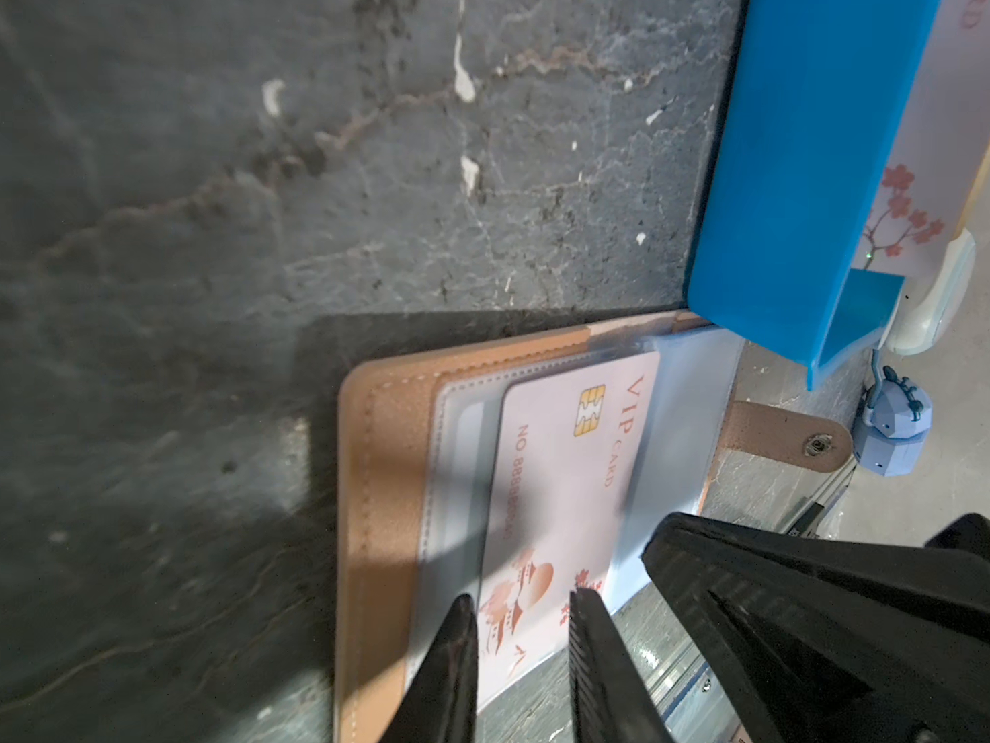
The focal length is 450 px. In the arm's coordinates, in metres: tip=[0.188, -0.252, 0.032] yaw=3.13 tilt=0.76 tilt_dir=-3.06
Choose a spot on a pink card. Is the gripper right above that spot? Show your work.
Pink card: at (575, 415)
Where the gripper would land: (493, 590)
Error right in the picture ≈ 0.023 m
Error up in the picture ≈ 0.035 m
Picture right, in the arm's axes = (cos(yaw), sin(yaw)) = (cos(3.13), sin(3.13)) = (-1.000, 0.012)
Picture up, in the arm's axes = (-sin(yaw), cos(yaw)) = (-0.012, -1.000)
Move = error right × picture right + error up × picture up = 0.023 × (-1.000, 0.012) + 0.035 × (-0.012, -1.000) = (-0.023, -0.035) m
Goal = tip + move = (0.188, -0.252) + (-0.023, -0.035) = (0.165, -0.287) m
Distance to move = √((-0.023)² + (-0.035)²) = 0.042 m
Lined up (within 0.02 m)? 0.042 ≥ 0.02, so no
